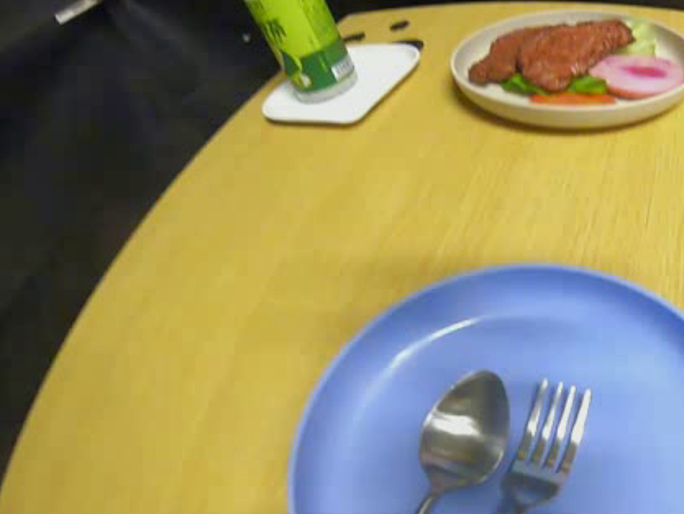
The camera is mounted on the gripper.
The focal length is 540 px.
- At which pixel can you see the blue plate, and how far away, in mm? Don't guess: give 'null' if it isn't shown.
- <660, 406>, 196 mm
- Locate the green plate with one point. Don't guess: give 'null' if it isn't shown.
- null
